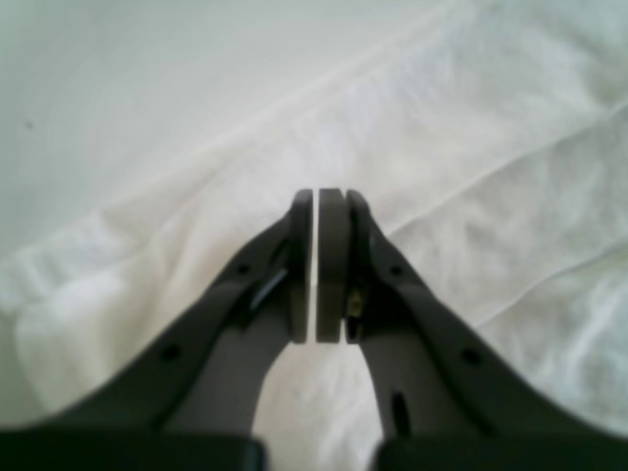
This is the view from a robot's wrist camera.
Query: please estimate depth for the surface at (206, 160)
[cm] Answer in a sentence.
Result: The surface at (206, 160) is at a depth of 15.6 centimetres.
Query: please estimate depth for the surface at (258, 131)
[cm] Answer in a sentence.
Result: The surface at (258, 131) is at a depth of 15.8 centimetres.
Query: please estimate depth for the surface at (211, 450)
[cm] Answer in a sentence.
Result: The surface at (211, 450) is at a depth of 4.1 centimetres.
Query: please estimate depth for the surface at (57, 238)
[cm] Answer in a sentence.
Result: The surface at (57, 238) is at a depth of 15.8 centimetres.
